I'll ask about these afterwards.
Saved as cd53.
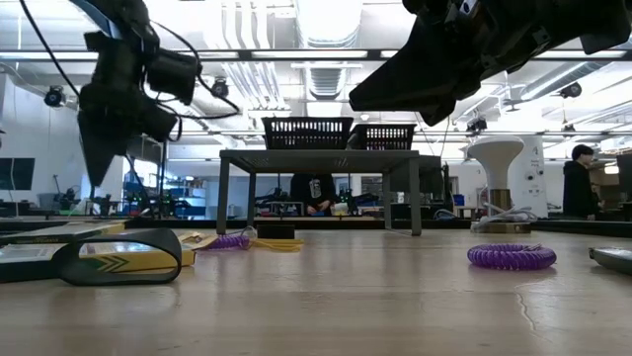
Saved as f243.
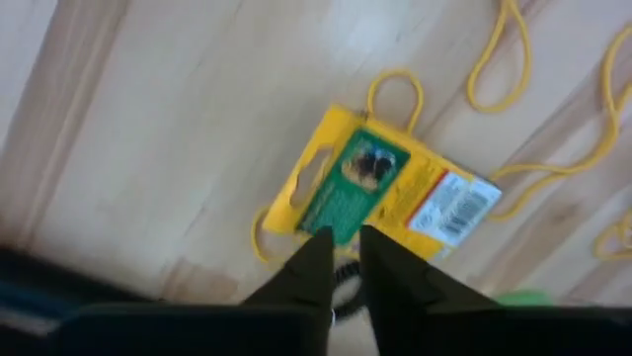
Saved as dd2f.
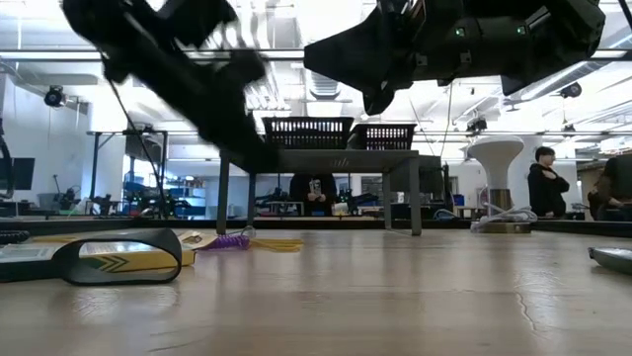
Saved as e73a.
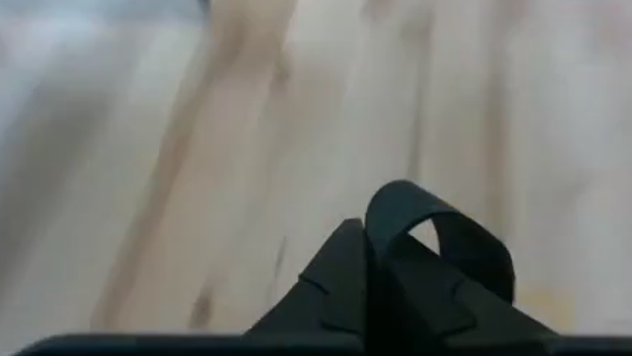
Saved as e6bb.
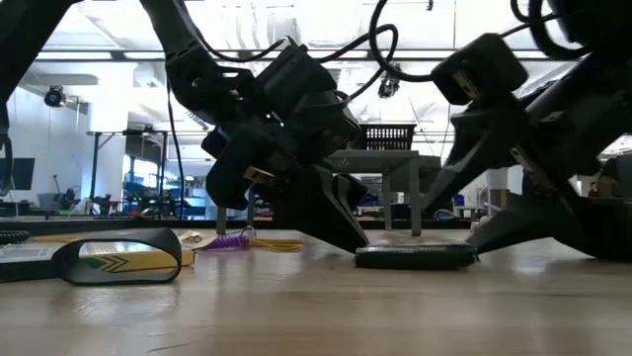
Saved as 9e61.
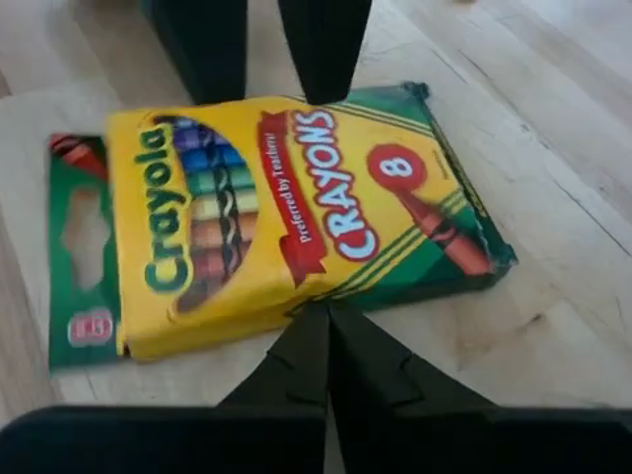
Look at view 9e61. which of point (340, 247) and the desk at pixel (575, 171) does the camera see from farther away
the desk at pixel (575, 171)
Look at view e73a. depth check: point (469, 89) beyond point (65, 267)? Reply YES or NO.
YES
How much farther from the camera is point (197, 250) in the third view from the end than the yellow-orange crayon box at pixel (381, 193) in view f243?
6.4 cm
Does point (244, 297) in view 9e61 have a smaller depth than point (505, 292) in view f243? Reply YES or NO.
YES
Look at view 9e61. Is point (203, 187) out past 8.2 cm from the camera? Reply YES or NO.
YES
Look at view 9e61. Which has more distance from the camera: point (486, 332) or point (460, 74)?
point (460, 74)
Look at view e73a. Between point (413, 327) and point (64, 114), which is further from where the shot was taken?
point (64, 114)
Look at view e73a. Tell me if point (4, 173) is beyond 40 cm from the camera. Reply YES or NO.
NO
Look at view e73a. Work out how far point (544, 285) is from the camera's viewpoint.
19.4 cm
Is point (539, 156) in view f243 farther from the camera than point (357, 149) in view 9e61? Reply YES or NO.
YES
